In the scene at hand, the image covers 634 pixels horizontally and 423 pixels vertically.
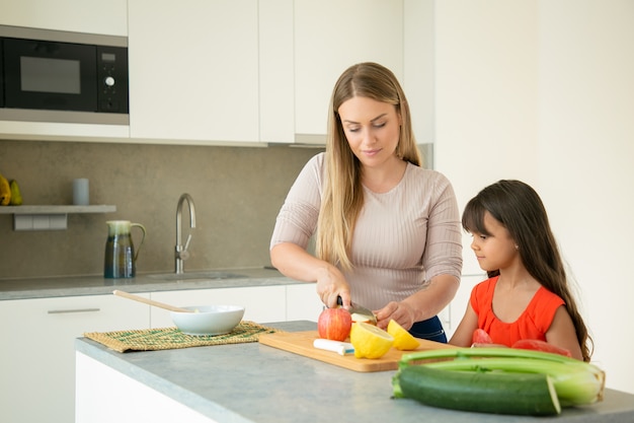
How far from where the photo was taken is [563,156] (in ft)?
14.0

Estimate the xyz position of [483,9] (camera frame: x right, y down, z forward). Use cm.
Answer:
(79, -95, 402)

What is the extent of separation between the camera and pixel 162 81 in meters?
3.63

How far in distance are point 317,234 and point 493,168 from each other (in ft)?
6.26

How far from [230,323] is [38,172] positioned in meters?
2.02

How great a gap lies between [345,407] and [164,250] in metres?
2.86

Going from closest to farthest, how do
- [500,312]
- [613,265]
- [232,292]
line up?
1. [500,312]
2. [232,292]
3. [613,265]

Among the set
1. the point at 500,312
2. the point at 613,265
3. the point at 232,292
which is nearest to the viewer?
the point at 500,312

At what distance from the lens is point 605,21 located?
4309mm

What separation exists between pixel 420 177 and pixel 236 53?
5.41 ft

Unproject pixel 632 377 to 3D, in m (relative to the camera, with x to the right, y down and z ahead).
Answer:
(1.55, 0.82, 4.18)

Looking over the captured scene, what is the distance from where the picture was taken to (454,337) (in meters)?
2.23

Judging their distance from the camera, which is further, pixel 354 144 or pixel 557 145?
pixel 557 145

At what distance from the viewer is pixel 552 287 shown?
6.82 ft

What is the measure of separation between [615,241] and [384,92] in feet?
8.16

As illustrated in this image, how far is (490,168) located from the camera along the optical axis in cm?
404

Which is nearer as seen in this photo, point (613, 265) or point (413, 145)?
point (413, 145)

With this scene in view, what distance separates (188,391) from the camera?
146 centimetres

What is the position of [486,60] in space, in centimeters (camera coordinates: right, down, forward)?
(81, -72, 404)

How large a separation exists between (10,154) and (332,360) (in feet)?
8.19

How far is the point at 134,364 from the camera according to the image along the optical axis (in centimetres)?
173

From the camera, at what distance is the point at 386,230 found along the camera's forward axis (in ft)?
7.60

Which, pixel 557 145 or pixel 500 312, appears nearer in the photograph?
pixel 500 312
